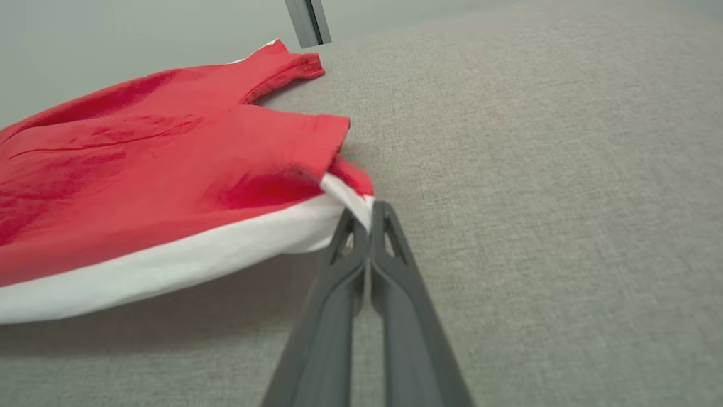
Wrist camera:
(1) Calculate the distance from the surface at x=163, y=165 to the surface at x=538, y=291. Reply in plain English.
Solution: 21.9 cm
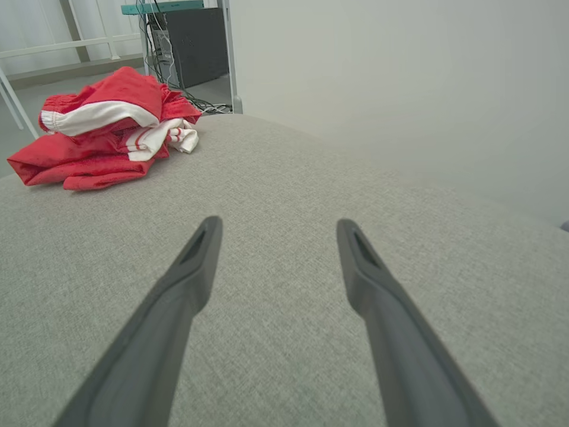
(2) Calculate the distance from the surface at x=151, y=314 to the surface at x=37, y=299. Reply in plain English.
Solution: 20.1 cm
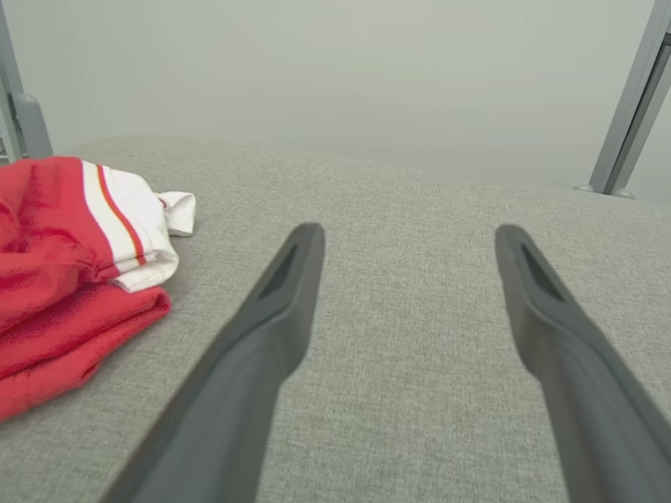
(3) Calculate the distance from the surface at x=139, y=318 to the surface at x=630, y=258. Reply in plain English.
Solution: 31.5 cm
